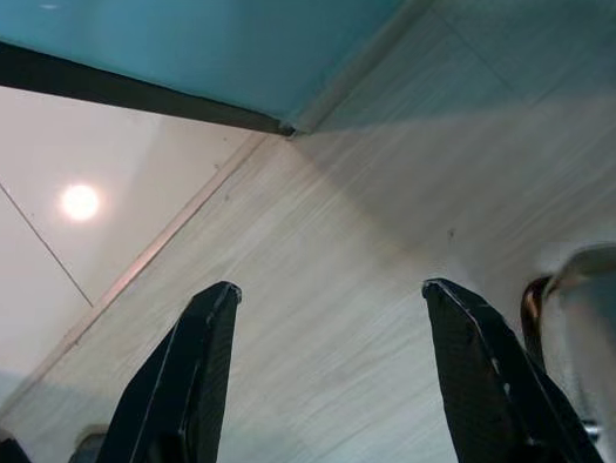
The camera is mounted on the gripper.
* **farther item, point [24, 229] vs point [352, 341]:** point [24, 229]
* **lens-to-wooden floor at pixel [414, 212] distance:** 60.1 cm
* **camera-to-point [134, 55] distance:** 28.5 cm
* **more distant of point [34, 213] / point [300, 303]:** point [34, 213]
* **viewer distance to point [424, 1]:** 58.1 cm
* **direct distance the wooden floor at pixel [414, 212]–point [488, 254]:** 10.1 cm
